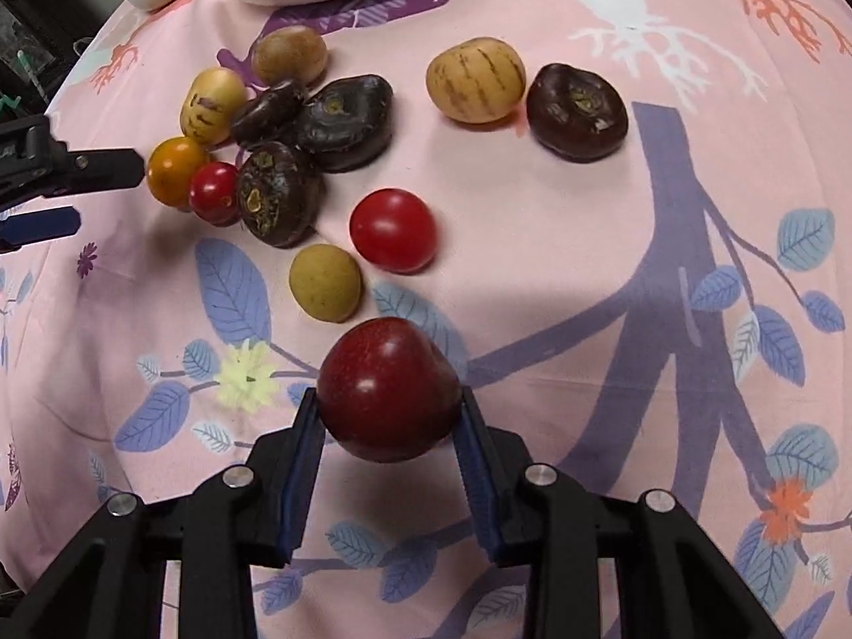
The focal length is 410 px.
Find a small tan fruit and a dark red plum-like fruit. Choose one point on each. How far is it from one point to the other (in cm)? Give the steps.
Small tan fruit: at (324, 274), depth ≈ 14.2 cm
Dark red plum-like fruit: at (389, 386), depth ≈ 9.9 cm
Difference in the image plane ≈ 3.8 cm
Depth difference = 14.2 - 9.9 = 4.3 cm
Straight-line distance = √(difference in the image plane² + depth difference²) = √(3.8² + 4.3²) = 5.7 cm
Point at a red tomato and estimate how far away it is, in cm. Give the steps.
Position in the image: (392, 229)
Edges: (349, 232), (438, 232)
Span in the image = 438 - 349 = 89 px
Physical span ≈ 3.2 cm
Distance = focal length · physical span / span in the image = 410 · 3.2 / 89 = 14.7 cm
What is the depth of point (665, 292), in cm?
12.4
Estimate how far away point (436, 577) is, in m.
0.12
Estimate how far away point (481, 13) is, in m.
0.19
